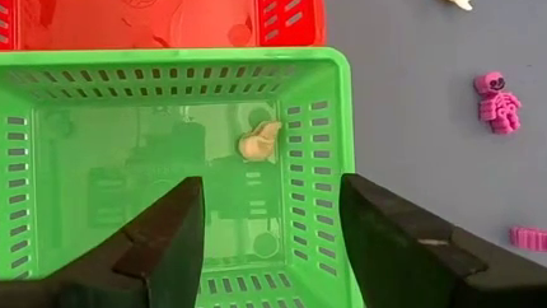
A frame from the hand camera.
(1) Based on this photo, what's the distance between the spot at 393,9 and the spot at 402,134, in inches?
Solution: 2.8 inches
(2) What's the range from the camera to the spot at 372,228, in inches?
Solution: 3.5 inches
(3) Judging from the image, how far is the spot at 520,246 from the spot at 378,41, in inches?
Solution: 5.4 inches
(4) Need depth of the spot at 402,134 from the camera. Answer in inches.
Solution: 9.4 inches
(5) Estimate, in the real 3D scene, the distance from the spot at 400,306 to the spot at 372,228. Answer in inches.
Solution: 0.6 inches
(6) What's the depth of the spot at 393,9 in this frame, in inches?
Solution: 9.4 inches
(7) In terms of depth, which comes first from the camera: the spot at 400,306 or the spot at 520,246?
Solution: The spot at 400,306
